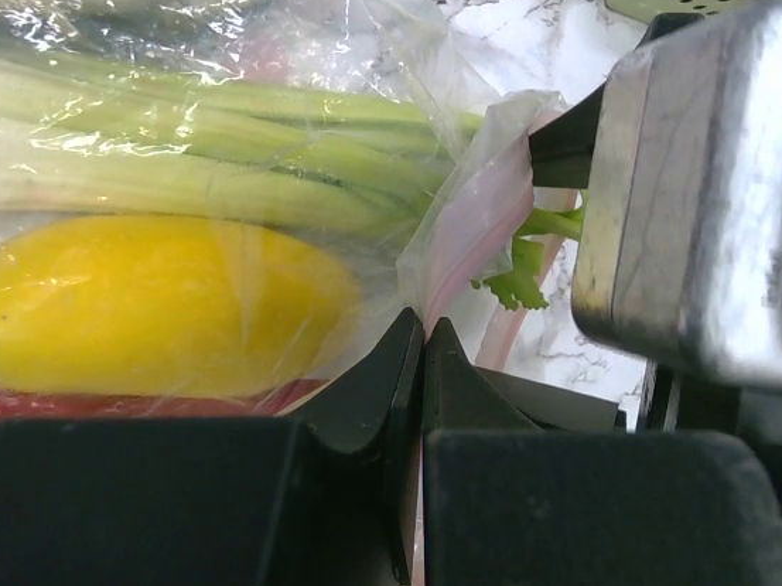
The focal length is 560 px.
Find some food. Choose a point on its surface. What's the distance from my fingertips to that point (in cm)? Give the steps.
Where the fingertips would meet: at (422, 330), depth ≈ 14.9 cm
Food: at (161, 306), depth ≈ 16.5 cm
Ahead = object depth - fingertip depth = 16.5 - 14.9 = 1.6 cm
Right of the fingertips ≈ -7.9 cm
Down from the fingertips ≈ -0.5 cm
Total distance = √(ahead² + right² + down²) = √(1.6² + (-7.9)² + (-0.5)²) = 8.1 cm
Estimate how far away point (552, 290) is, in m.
0.316
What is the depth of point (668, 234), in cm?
6.2
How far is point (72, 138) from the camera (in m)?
0.172
